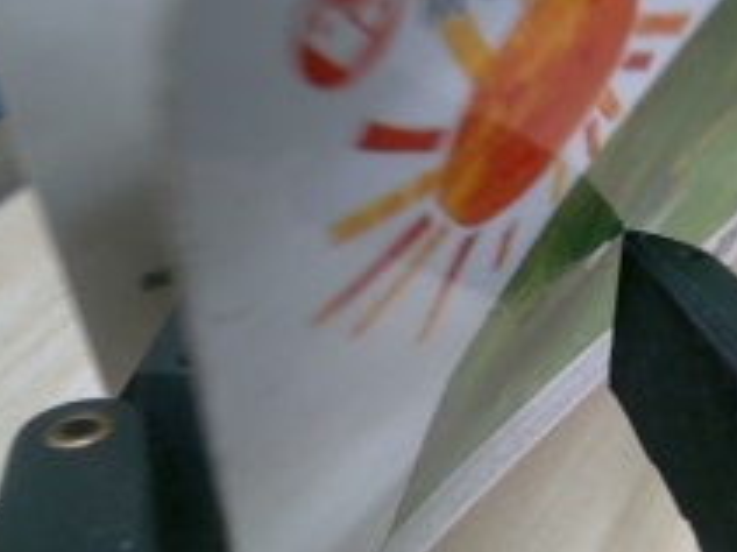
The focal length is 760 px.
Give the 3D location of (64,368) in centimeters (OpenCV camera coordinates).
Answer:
(-6.1, 1.9, 15.3)

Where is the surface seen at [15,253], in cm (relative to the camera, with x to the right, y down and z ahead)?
(-7.7, -0.5, 16.6)

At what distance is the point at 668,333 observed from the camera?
85mm

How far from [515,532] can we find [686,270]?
0.079 m

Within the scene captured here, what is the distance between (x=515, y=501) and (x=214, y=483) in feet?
0.308

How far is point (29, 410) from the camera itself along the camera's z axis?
0.147 m

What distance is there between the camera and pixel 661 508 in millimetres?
156

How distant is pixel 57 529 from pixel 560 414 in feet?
0.397

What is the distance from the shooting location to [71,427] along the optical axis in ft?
0.228

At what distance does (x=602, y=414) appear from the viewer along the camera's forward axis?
0.166 metres

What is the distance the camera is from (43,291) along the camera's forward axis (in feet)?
0.532

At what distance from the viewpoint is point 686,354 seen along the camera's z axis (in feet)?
0.269

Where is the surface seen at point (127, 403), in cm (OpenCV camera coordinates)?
(-2.3, 1.2, 7.3)

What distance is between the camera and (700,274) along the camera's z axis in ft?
0.291

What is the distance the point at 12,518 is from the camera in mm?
58

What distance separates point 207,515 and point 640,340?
0.055m
